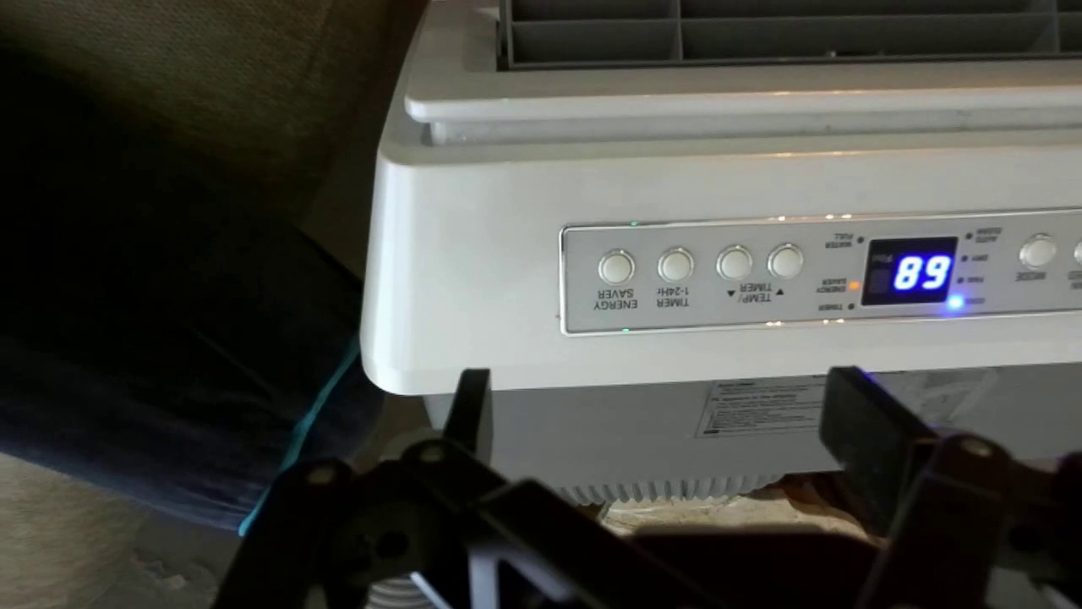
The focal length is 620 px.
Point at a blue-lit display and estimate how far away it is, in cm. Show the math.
Position in the image: (910, 263)
Opposite edges: (865, 272), (951, 269)
Size in pixels = √((951 - 865)² + (272 - 269)²) = 86 px
Real size ≈ 4.0 cm
Depth = focal length · real size / size in pixels = 620 · 4.0 / 86 = 28.8 cm
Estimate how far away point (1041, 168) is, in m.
0.266
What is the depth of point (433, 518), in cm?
11.0
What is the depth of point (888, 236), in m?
0.270
